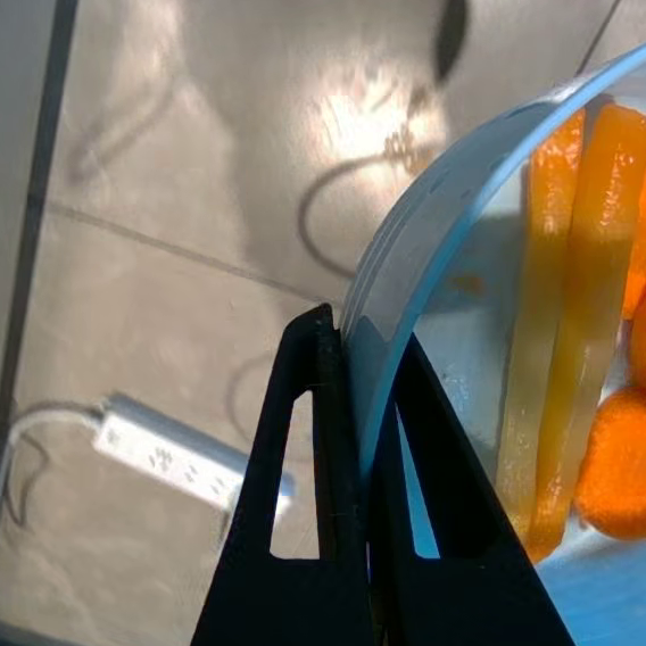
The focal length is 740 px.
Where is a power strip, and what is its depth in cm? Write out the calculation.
Location: (158, 446)
Edges: (158, 479), (184, 424)
Span in pixels = √((184 - 158)² + (479 - 424)²) = 61 px
True span ≈ 6.3 cm
Distance from the camera = focal length × true span / span in pixels = 740 × 6.3 / 61 = 76.4 cm
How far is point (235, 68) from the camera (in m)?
0.57
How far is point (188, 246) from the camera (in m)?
0.66
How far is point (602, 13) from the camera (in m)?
0.53
